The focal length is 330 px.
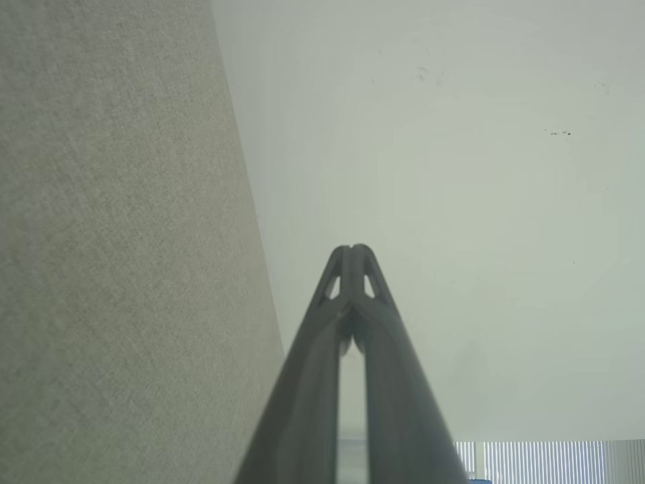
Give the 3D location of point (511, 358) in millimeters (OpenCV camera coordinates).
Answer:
(470, 294, 773)

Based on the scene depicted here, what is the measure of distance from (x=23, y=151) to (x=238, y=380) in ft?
0.949

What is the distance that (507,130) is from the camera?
0.522 metres

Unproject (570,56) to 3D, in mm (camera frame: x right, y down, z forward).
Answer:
(383, -288, 446)

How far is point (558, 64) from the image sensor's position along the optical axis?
0.455 metres

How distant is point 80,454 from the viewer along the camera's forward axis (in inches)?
6.95

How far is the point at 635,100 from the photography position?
0.456 meters

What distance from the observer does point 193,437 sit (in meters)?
0.276

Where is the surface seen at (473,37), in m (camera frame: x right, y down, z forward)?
(0.224, -0.308, 0.453)

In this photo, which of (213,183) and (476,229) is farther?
(476,229)

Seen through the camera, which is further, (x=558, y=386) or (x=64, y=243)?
(x=558, y=386)

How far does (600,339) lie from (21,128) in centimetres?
105.8

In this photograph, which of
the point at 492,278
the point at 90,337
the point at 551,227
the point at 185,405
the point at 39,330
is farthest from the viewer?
the point at 492,278

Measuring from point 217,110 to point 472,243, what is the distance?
54.9cm

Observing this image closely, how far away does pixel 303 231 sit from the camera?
0.689 metres

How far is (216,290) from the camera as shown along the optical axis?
0.309 metres

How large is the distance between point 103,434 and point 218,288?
141 millimetres

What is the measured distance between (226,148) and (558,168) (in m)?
0.562

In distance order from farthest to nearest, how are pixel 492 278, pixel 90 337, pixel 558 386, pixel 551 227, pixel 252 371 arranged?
pixel 558 386
pixel 492 278
pixel 551 227
pixel 252 371
pixel 90 337

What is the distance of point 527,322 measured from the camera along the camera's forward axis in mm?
720

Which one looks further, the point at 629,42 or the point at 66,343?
the point at 629,42

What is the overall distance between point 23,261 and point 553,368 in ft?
3.312

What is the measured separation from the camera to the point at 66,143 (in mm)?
162
